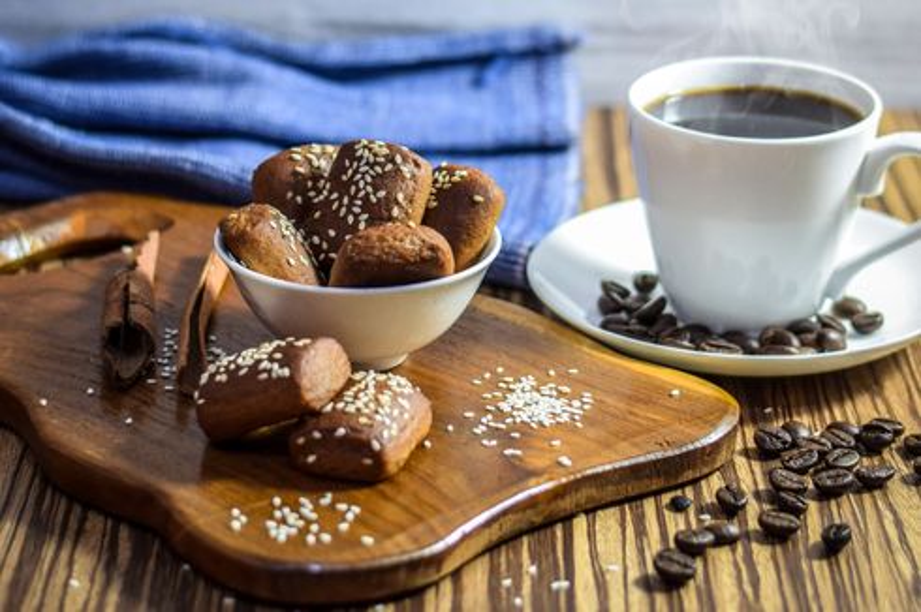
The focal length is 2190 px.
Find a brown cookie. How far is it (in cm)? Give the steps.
Position in the image: (269, 385)
Opposite edges: (198, 412), (346, 357)
Size in the image = sqrt((346 - 198)**2 + (412 - 357)**2) = 158 px
Physical size ~ 5.3 cm
Distance from the camera = focal length * physical size / size in the image = 2190 * 5.3 / 158 = 73.5 cm
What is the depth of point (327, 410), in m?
0.741
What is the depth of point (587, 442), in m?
0.764
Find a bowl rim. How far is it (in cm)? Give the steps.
Position in the image: (391, 290)
Opposite edges: (234, 271), (497, 256)
Size in the image = sqrt((497 - 234)**2 + (271 - 256)**2) = 263 px
Physical size ~ 9.6 cm
Distance from the camera = focal length * physical size / size in the image = 2190 * 9.6 / 263 = 79.9 cm
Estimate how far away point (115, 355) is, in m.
0.812
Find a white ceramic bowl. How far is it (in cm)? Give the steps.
Position in the image: (361, 308)
Opposite edges: (245, 297), (463, 308)
Size in the image = sqrt((463 - 245)**2 + (308 - 297)**2) = 218 px
Physical size ~ 7.8 cm
Distance from the camera = focal length * physical size / size in the image = 2190 * 7.8 / 218 = 78.4 cm
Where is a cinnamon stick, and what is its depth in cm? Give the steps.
Position in the image: (130, 316)
Opposite edges: (119, 387), (149, 233)
Size in the image = sqrt((149 - 119)**2 + (387 - 233)**2) = 157 px
Physical size ~ 5.9 cm
Distance from the camera = focal length * physical size / size in the image = 2190 * 5.9 / 157 = 82.3 cm
